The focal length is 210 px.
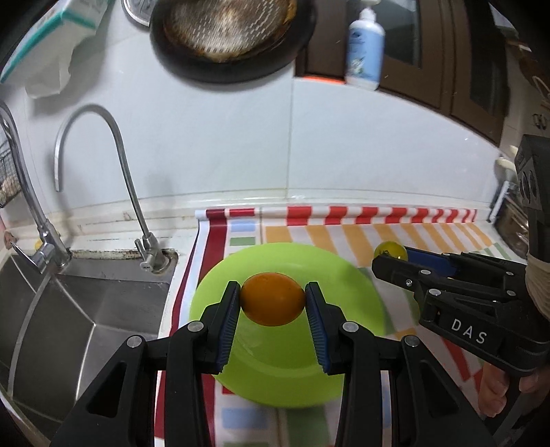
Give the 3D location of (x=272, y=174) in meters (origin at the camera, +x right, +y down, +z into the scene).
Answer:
(-0.001, -0.097, 0.337)

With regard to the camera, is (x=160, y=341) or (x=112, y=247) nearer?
(x=160, y=341)

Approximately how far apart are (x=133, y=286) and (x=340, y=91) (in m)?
0.44

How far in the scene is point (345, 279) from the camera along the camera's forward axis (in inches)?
10.30

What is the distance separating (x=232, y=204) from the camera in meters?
0.34

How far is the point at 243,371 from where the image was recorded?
0.17 m

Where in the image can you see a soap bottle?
[364,47]

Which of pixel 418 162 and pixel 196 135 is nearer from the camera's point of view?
pixel 196 135

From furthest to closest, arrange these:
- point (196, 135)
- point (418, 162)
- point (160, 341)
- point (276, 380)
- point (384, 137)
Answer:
point (418, 162), point (384, 137), point (196, 135), point (276, 380), point (160, 341)

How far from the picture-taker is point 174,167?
309mm

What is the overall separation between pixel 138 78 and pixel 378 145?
0.41m

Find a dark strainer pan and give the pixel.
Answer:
(233, 37)

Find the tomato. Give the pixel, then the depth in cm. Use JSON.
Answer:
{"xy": [390, 249], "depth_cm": 15.0}

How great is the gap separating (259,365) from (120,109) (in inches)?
15.75

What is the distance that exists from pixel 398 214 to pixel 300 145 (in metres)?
0.24

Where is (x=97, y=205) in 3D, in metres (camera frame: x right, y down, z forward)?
(-0.364, -0.060, 0.324)

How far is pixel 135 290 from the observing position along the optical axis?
0.27 meters

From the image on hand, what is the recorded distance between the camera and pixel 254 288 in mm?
109

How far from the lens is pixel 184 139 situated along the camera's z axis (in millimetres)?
281

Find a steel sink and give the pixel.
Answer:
(79, 303)

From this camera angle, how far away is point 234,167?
323mm

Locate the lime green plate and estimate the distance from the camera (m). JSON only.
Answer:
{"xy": [347, 275], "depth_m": 0.265}
